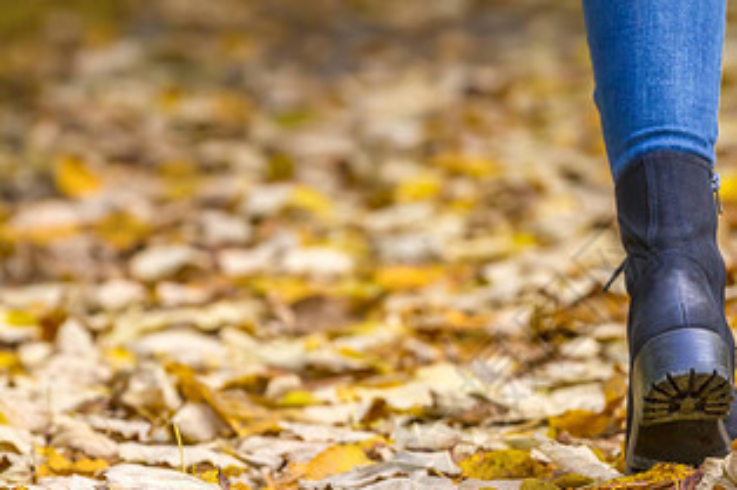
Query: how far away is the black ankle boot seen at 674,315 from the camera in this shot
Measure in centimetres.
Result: 105.8 cm
